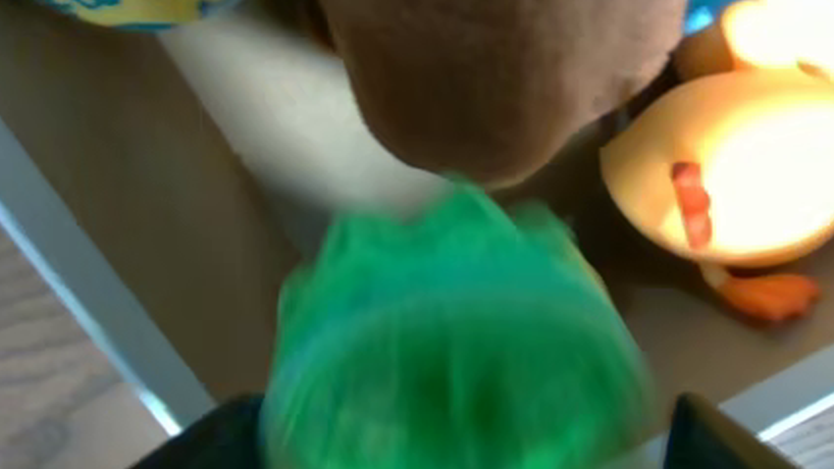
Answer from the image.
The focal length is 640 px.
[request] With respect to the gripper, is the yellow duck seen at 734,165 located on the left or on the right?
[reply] Right.
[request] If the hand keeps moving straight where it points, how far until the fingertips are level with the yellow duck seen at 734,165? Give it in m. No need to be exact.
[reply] Approximately 0.06 m.
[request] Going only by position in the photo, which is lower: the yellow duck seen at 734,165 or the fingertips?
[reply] The fingertips.
